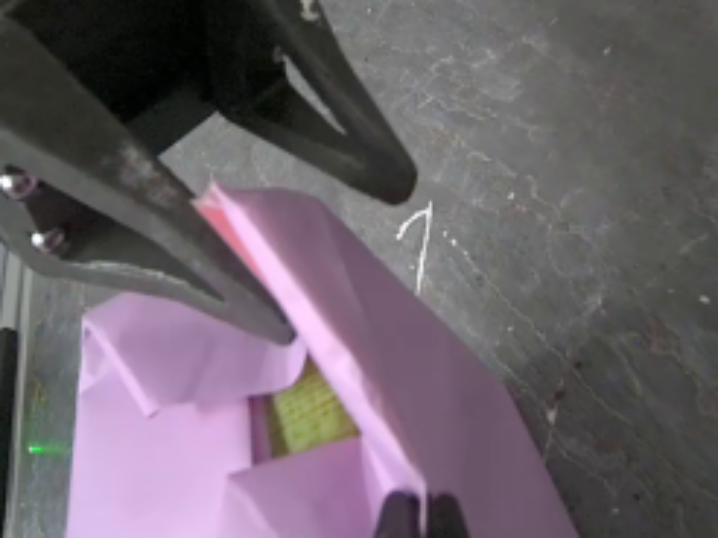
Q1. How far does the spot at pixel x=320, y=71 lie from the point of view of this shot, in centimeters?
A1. 14.4 centimeters

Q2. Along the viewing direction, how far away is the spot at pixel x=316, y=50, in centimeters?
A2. 14.4 centimeters

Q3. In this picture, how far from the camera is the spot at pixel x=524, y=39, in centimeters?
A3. 30.7 centimeters

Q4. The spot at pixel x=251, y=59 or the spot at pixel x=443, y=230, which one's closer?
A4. The spot at pixel x=251, y=59

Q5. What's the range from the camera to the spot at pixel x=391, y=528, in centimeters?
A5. 8.9 centimeters

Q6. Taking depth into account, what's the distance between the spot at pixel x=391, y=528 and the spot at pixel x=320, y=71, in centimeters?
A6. 9.5 centimeters

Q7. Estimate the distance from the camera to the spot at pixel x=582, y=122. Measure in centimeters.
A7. 26.7 centimeters

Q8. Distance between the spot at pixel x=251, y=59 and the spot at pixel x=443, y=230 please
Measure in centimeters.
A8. 15.5 centimeters

